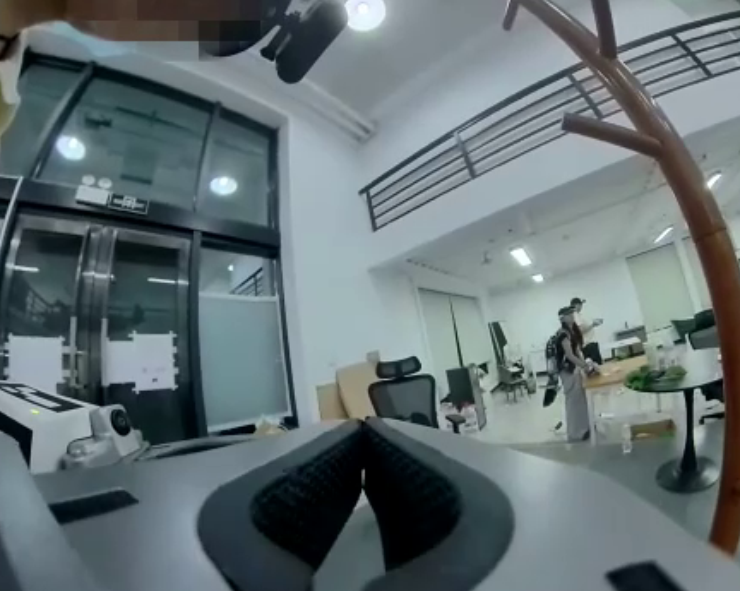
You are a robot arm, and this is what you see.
Q: What's the z-distance of the point at x=319, y=129 from the camera, in m?
A: 3.93
Q: Looking at this photo, what's the depth of the point at x=417, y=59, in m?
A: 3.26
Q: What is the distance between the camera and the point at x=297, y=393, in m?
A: 2.70
Q: How far is the point at x=559, y=213 from the point at x=417, y=59, in m?
A: 3.22
